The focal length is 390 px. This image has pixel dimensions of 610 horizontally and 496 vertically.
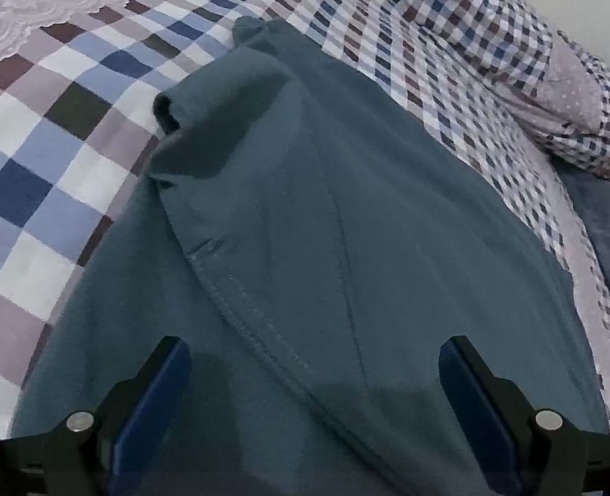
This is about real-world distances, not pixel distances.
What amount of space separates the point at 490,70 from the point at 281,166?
31.99 inches

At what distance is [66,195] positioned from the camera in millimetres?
128

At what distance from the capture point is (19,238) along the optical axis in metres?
0.110

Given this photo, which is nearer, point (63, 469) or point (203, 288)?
point (63, 469)

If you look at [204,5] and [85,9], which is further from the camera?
[204,5]

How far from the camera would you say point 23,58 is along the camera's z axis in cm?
13.3

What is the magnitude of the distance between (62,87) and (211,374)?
14.2 cm

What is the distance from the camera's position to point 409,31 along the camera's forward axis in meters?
0.648

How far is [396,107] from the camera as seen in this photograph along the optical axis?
32.3 centimetres

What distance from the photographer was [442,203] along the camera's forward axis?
29.4 cm

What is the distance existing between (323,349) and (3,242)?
134 millimetres

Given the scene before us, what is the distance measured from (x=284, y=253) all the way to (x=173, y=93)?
0.090 meters

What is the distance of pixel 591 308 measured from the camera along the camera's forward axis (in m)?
0.581

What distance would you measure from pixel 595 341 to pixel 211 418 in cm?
65.6

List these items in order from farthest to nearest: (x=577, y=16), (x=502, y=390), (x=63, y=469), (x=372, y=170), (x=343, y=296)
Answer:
(x=577, y=16), (x=372, y=170), (x=343, y=296), (x=502, y=390), (x=63, y=469)

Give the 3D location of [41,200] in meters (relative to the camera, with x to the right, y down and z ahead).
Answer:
(-0.100, -0.017, 0.121)

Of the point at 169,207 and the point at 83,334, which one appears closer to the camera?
the point at 83,334

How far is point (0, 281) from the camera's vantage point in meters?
0.101

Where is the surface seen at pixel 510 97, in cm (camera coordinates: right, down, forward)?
(50.5, -37.0, 80.3)

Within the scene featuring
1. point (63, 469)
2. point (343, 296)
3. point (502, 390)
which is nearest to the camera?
point (63, 469)

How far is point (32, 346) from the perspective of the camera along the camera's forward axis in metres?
0.101

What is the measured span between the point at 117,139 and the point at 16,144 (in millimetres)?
47

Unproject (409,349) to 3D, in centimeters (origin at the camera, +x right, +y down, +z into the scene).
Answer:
(5.3, 5.2, 18.9)
